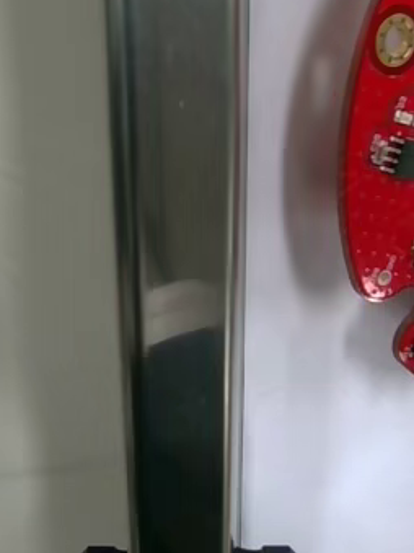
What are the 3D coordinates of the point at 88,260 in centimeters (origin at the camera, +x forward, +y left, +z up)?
(10.8, 2.0, 0.3)

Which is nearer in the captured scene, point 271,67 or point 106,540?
point 271,67

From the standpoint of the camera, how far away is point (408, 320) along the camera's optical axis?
0.398 ft

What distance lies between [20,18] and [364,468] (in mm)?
109

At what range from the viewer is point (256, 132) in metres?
0.105

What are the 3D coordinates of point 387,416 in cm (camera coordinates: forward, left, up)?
(13.4, -3.7, -2.9)

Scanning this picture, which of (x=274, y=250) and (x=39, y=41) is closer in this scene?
(x=39, y=41)

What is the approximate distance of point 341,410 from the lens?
13.1 centimetres

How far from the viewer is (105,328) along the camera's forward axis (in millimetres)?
113

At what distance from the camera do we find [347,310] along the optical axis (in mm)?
122

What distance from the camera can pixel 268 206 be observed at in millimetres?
111

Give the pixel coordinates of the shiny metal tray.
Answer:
(181,57)

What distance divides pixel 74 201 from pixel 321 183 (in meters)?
0.042

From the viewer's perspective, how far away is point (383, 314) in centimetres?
12.5

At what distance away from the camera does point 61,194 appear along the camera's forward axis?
0.337 feet

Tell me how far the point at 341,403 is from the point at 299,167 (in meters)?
0.050

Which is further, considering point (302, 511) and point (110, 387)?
point (302, 511)
